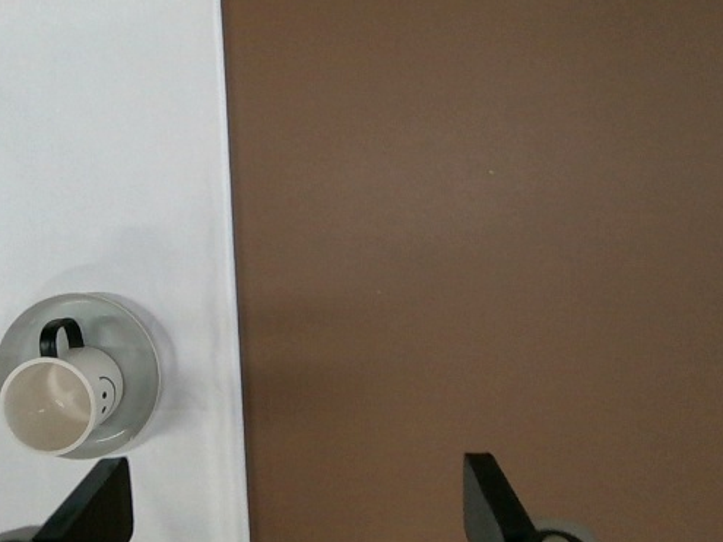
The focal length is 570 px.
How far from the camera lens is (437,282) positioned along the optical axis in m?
0.62

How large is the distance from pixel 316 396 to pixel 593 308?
0.32 metres

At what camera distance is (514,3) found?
602 millimetres

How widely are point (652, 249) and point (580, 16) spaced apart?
26.0 cm

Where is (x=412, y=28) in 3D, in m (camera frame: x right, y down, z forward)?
(0.054, -0.260, 0.602)

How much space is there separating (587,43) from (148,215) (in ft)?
1.67

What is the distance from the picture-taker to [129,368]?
610 millimetres

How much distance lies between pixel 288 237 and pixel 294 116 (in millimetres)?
131

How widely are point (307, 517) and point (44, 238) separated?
0.43 m

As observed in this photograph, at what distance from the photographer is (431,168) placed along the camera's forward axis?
610mm

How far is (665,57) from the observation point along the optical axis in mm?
607

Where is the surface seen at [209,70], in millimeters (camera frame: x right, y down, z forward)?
(-165, -217, 600)

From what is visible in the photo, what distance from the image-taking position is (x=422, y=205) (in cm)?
61.2

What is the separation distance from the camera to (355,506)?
24.68 inches

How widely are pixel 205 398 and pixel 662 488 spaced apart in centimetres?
50.8

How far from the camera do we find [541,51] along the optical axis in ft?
1.98

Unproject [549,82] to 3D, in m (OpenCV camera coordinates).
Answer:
(0.201, -0.201, 0.607)

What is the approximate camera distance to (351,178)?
0.61 metres
